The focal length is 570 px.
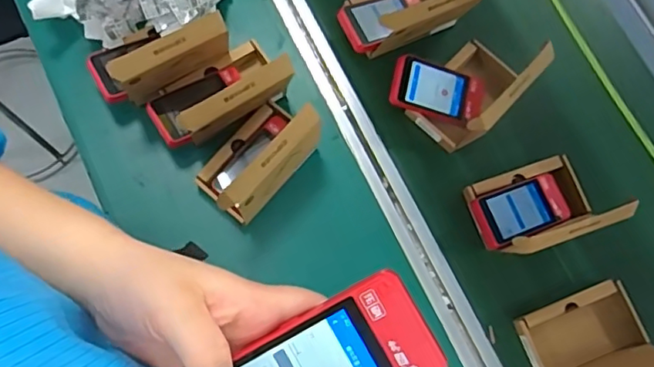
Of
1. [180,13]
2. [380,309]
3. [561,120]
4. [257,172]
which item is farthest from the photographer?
[561,120]

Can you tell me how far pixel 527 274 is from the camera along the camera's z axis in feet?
2.33

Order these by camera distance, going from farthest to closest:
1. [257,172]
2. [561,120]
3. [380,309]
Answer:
[561,120] → [257,172] → [380,309]

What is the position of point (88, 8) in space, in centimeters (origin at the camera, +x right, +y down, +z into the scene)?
(-29.3, -21.6, 70.0)

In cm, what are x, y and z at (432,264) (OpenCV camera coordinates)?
(13.0, 10.1, 70.5)

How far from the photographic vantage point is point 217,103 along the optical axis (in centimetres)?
59.7

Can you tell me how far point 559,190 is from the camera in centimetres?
72.8

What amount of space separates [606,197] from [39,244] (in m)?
0.65

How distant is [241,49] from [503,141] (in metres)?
0.35

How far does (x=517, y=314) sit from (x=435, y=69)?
0.32 m

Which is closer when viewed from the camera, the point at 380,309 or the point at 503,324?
the point at 380,309

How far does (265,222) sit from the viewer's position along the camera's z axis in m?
0.69

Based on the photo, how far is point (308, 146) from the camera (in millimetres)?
623

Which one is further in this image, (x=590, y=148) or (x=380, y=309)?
(x=590, y=148)

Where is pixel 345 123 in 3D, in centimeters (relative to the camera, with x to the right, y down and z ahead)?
(2.4, -7.7, 73.1)

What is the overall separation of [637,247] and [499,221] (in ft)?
0.57

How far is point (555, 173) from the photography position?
740 millimetres

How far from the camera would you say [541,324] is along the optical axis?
2.284ft

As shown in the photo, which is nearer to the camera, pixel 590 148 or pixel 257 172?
pixel 257 172

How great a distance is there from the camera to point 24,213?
326 millimetres

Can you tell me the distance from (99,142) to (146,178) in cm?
7.9

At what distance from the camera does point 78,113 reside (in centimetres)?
71.2

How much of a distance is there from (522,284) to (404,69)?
0.991 feet
